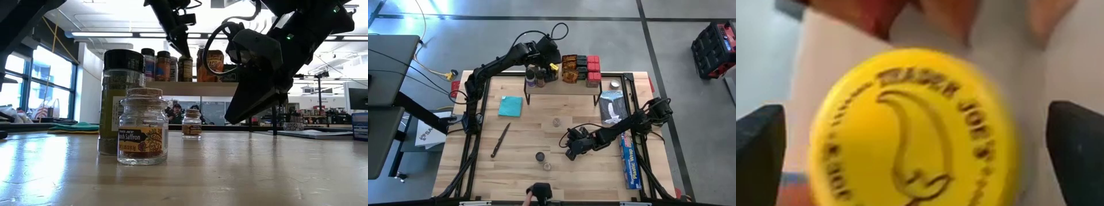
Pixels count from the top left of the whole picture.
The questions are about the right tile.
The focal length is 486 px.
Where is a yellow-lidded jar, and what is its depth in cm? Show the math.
Position in the image: (914, 157)
Edge pixels: (808, 160), (1017, 160)
Size in the image = 1017 - 808 = 209 px
Real size: about 4.8 cm
Distance from the camera = focal length * real size / size in the image = 486 * 4.8 / 209 = 11.2 cm
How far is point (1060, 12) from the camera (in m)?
0.19
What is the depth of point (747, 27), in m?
1.40
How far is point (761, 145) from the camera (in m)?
0.09
